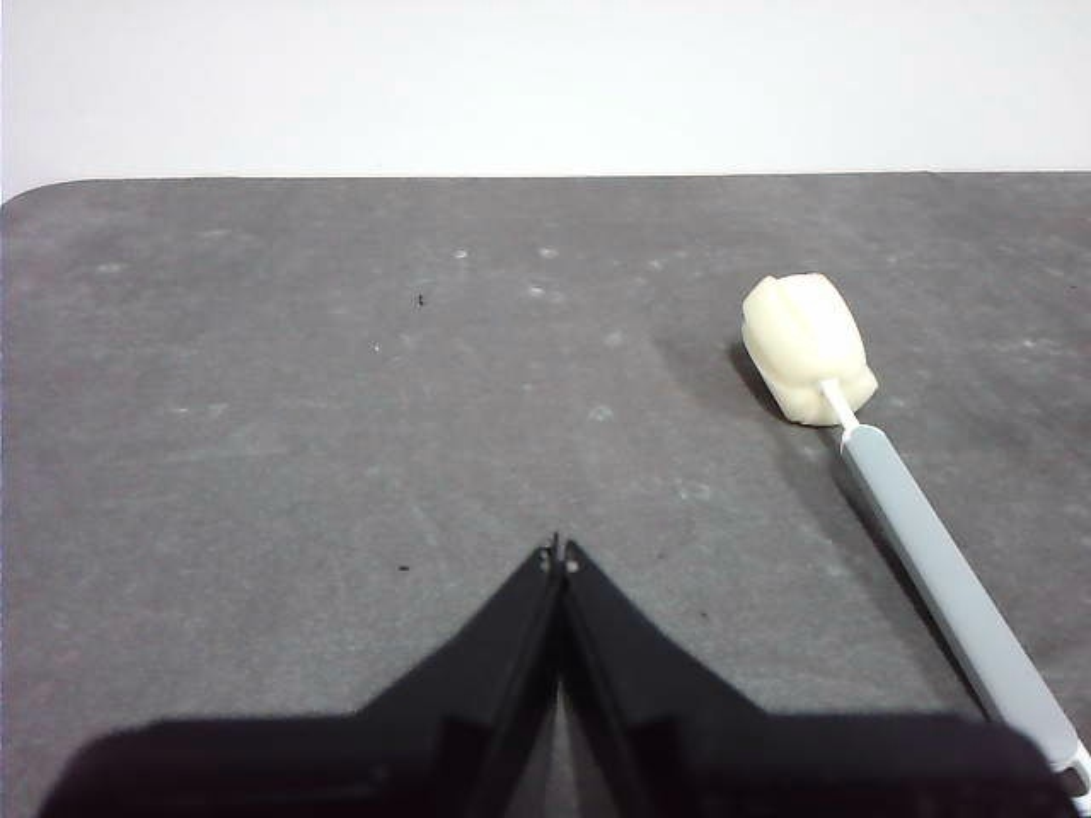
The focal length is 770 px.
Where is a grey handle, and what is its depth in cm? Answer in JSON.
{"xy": [998, 665], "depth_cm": 24.9}
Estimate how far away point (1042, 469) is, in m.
0.363
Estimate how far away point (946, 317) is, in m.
0.497
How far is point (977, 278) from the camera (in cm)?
55.2
